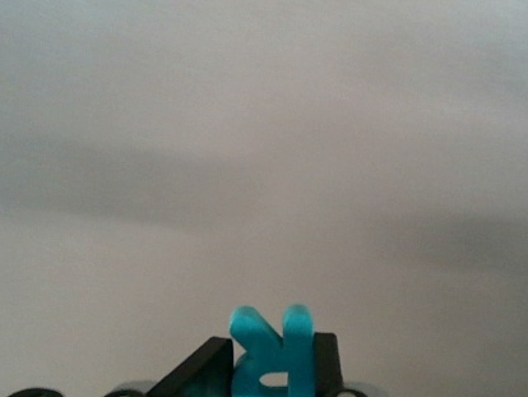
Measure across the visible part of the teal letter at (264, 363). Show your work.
True size ≈ 2.3 cm
Edge pixels: (235, 364), (315, 363)
Size in the image = √((315 − 235)² + (364 − 363)²) = 80 px
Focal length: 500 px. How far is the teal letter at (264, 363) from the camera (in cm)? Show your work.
Depth = focal length × true size ÷ size in the image = 500 × 2.3 ÷ 80 = 14.4 cm
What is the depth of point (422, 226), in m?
0.292
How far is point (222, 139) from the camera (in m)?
0.277
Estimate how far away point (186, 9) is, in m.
0.254
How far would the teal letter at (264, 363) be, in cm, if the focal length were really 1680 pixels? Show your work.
Depth = focal length × true size ÷ size in the image = 1680 × 2.3 ÷ 80 = 48.3 cm
